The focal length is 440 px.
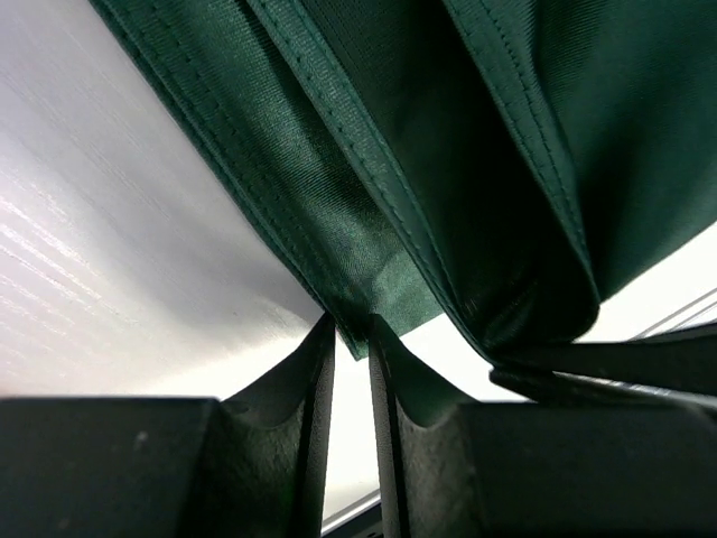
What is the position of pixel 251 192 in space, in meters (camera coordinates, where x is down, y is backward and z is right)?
(-0.019, -0.107, -0.026)

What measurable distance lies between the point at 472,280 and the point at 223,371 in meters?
0.086

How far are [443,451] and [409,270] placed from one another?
0.342 feet

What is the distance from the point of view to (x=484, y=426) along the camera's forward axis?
0.033 metres

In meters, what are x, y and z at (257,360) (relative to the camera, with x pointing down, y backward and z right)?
(0.030, -0.150, -0.035)

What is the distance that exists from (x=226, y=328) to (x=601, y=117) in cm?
12.6

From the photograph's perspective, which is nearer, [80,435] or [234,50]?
[80,435]

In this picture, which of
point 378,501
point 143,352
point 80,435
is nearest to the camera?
point 80,435

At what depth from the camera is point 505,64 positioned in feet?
0.330

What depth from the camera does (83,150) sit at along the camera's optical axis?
8.8 cm

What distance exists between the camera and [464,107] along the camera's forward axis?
4.44 inches

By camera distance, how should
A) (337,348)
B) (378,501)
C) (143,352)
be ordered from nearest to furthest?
(143,352)
(337,348)
(378,501)

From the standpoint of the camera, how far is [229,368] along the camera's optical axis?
147 millimetres

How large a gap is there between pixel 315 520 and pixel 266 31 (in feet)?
0.312

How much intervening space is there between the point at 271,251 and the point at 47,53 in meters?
0.064

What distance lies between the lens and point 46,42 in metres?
0.076

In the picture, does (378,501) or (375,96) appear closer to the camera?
(375,96)

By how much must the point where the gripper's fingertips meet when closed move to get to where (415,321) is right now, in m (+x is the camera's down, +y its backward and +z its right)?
(0.000, -0.016, 0.024)

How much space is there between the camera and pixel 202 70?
8.8 cm

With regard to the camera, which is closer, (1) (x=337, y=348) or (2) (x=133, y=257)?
(2) (x=133, y=257)

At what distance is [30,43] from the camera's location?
7.5cm

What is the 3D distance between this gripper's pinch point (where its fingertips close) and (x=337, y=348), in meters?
0.018

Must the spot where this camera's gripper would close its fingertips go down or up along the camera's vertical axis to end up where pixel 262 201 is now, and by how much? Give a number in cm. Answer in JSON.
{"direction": "up", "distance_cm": 3.6}

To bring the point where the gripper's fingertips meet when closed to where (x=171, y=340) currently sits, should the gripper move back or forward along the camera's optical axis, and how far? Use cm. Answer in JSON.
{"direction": "back", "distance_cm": 2.0}

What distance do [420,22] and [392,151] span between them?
0.030 metres

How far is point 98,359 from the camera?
123 mm

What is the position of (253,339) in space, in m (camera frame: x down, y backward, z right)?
(0.022, -0.143, -0.034)
